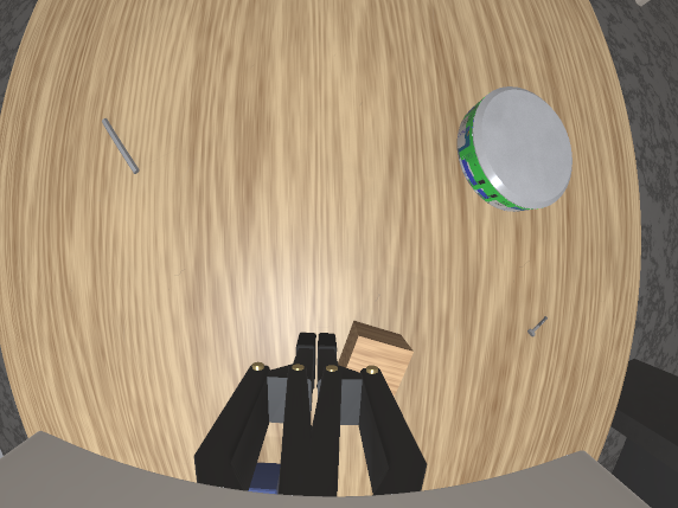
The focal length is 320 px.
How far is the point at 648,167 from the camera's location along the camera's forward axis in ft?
3.529

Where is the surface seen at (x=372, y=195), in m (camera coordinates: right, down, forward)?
(0.022, -0.038, 0.206)

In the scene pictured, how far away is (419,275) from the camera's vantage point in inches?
8.25

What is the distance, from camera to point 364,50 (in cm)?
20.0

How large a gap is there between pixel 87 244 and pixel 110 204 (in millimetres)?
41

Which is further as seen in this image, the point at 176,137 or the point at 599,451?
the point at 599,451

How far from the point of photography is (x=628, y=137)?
212mm

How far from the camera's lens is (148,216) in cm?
20.0

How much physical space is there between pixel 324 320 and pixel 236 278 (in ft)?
0.213

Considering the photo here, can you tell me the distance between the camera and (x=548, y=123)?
0.173 metres

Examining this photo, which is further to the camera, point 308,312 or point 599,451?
point 599,451

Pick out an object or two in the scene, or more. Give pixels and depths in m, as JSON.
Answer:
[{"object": "cube", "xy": [377, 352], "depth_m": 0.176}, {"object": "bolt", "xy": [532, 330], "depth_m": 0.209}, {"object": "can", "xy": [515, 150], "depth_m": 0.173}]

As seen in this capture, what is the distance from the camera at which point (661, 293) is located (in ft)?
3.664

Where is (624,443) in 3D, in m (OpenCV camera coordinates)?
(1.799, 1.190, 1.167)

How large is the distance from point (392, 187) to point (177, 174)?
0.150 m

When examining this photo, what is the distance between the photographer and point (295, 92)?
200mm

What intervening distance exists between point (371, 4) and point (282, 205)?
0.179 m
